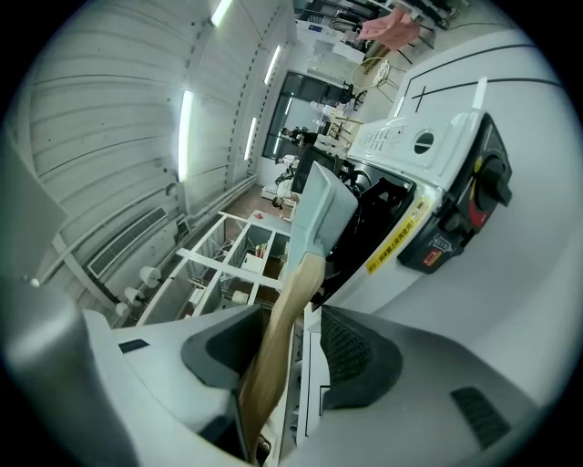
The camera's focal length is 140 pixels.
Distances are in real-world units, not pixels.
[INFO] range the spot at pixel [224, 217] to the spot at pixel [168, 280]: 1.27 m
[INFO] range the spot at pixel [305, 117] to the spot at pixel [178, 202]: 4.41 m
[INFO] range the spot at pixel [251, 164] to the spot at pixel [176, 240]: 3.63 m
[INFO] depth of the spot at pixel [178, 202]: 2.04 m
